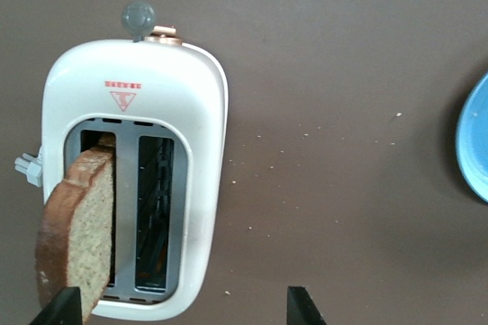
To crop this photo so the toaster near (191, 176) is cut out but the bread slice near (79, 234) stays in, which side should be trimmed: right or left?

right

If the bread slice near (79, 234) were turned to face the toaster near (191, 176), would it be facing to the left or right in the photo?

right

If you slide a card upward over the picture from the bottom, which of the toaster near (191, 176) or the bread slice near (79, 234) disappears later?

the toaster

